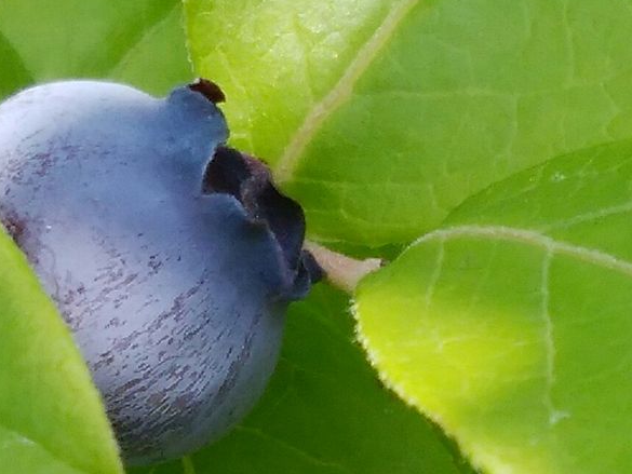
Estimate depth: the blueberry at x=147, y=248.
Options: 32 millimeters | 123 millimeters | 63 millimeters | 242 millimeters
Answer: 63 millimeters
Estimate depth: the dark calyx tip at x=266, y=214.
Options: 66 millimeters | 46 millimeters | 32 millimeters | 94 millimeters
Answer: 66 millimeters
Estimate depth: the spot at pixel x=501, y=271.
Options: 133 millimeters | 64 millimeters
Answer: 64 millimeters
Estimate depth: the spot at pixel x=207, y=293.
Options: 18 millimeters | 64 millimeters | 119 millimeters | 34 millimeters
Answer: 64 millimeters
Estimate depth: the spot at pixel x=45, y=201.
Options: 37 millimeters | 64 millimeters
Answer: 64 millimeters
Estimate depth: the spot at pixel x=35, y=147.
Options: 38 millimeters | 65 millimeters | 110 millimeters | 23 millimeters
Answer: 65 millimeters
